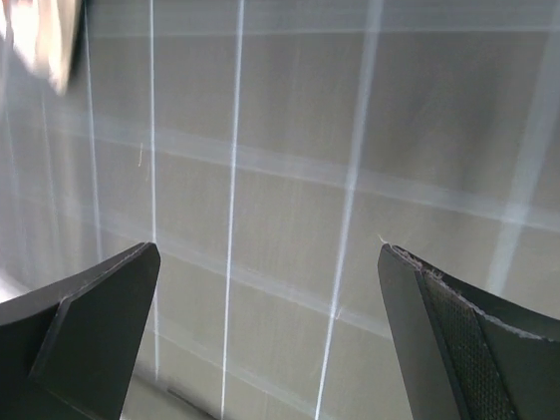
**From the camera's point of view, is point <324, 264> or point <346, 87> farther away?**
point <324, 264>

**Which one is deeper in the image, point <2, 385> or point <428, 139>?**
point <428, 139>

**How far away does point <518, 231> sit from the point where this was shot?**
about 236 mm

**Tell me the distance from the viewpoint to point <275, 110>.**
about 307 mm

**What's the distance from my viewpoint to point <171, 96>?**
about 361 mm

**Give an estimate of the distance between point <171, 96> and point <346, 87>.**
about 173 mm

